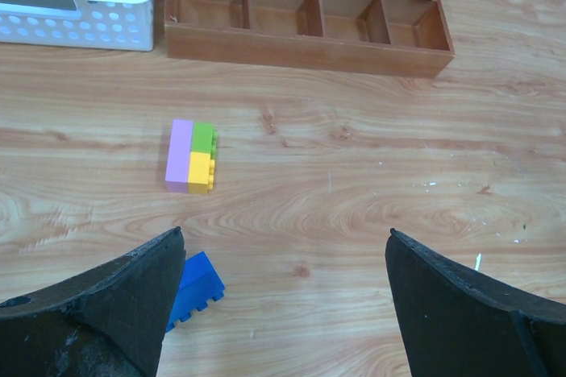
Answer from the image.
From the end effector fingertips to the blue block it is 172mm.
The straight-line distance between the gripper tips and the wooden divided tray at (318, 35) is 339mm.
